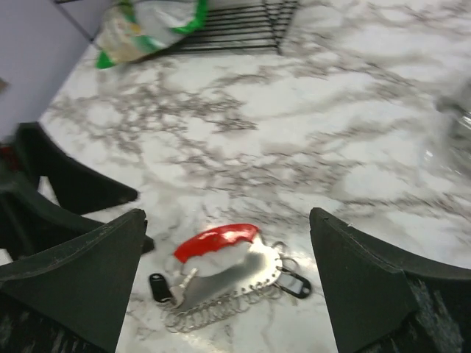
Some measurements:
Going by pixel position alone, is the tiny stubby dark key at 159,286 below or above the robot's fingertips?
below
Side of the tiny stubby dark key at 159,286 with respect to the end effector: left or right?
left
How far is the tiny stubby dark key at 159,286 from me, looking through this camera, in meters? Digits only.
0.356
